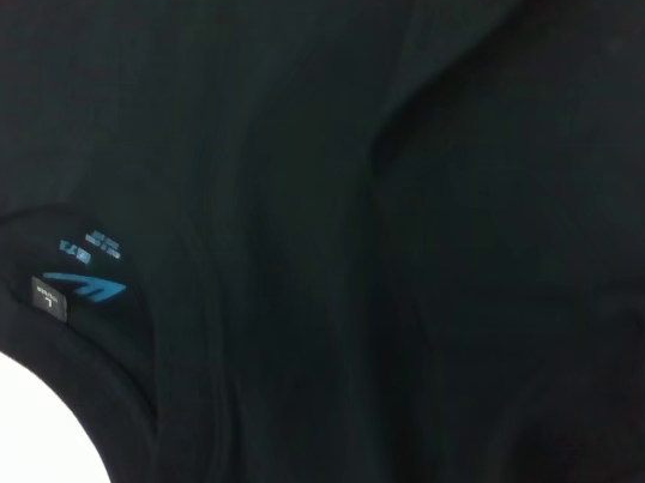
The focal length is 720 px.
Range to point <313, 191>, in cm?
That's 23.7 cm.
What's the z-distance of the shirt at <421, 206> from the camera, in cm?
About 22.0 cm.
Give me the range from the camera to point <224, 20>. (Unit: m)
Close to 0.269 m.
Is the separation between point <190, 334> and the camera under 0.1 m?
no
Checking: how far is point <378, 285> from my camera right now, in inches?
About 8.7 in from the camera.
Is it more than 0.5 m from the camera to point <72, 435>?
no
